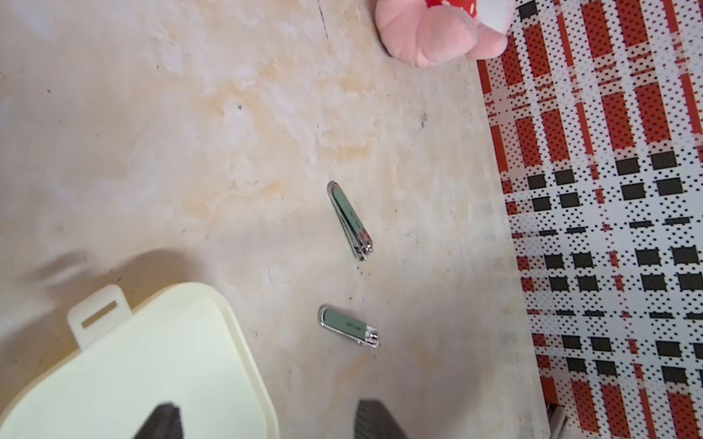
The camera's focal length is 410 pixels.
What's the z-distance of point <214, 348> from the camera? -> 0.193 m
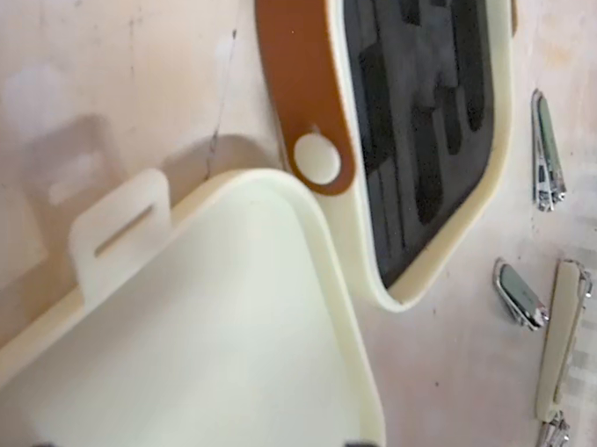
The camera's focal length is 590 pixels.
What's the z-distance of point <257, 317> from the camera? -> 0.141 m
